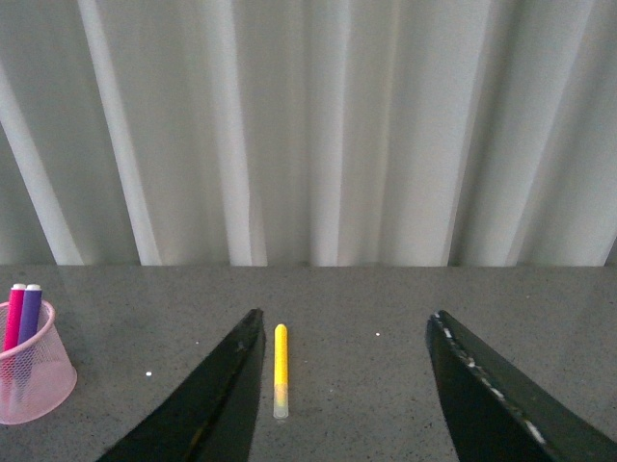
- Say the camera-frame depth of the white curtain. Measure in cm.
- 54.4 cm.
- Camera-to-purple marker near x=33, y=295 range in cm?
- 40.0 cm.
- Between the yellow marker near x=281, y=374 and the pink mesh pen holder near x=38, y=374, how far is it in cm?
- 24.3 cm.
